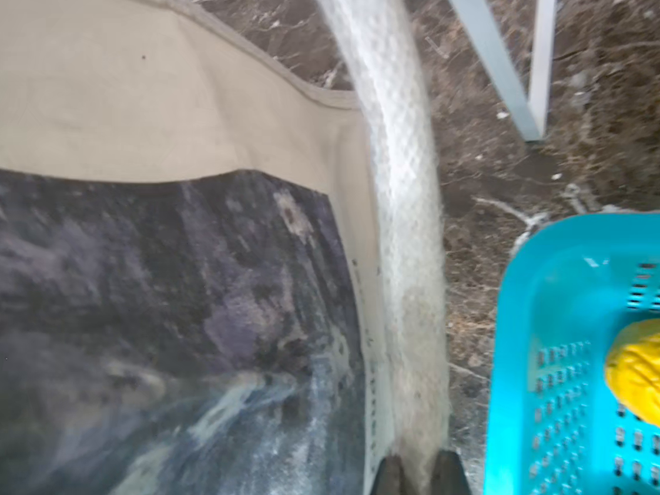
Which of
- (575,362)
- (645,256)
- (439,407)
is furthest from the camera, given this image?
(575,362)

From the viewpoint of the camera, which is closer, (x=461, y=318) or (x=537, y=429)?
(x=537, y=429)

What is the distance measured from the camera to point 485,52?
0.159 m

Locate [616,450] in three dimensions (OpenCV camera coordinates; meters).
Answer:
(0.159, 0.107, 0.189)

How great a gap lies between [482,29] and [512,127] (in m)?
0.123

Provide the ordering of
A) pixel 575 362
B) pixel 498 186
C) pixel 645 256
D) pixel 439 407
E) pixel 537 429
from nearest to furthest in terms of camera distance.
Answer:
1. pixel 439 407
2. pixel 645 256
3. pixel 537 429
4. pixel 575 362
5. pixel 498 186

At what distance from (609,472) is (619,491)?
1.1 cm

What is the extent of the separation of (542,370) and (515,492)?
0.045 m

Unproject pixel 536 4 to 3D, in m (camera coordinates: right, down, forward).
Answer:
(0.143, -0.158, 0.249)

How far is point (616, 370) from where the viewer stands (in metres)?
0.166

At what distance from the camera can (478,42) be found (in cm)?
15.5

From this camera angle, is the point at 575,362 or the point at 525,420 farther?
the point at 575,362

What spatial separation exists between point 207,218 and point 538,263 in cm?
13.2

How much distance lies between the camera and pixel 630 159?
20.3cm

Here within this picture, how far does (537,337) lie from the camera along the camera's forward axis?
142mm

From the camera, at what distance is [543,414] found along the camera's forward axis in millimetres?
149

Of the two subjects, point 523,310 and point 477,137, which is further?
point 477,137

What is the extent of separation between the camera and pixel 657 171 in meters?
0.193

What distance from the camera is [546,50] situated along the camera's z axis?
240 millimetres

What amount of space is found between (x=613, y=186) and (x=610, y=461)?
5.90 inches

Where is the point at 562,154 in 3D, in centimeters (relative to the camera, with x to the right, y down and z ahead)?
(14.9, -5.6, 22.8)

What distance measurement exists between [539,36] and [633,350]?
200mm

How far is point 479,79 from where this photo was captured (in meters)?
0.268
